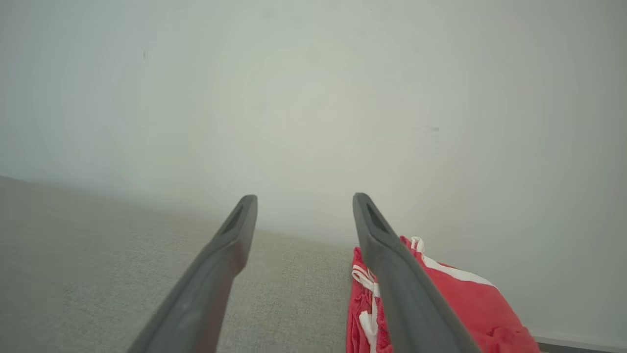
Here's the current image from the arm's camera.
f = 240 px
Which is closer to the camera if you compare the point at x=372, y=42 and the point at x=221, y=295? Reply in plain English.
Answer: Of the point at x=372, y=42 and the point at x=221, y=295, nearest the camera position is the point at x=221, y=295.
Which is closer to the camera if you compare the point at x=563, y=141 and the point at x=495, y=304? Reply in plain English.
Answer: Of the point at x=563, y=141 and the point at x=495, y=304, nearest the camera position is the point at x=495, y=304.
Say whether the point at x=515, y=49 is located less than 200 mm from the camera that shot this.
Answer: No.
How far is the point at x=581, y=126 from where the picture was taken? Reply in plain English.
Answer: The distance between the camera and the point at x=581, y=126 comes out to 427 mm.
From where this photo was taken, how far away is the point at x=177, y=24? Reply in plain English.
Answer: The point at x=177, y=24 sits 428 mm from the camera.
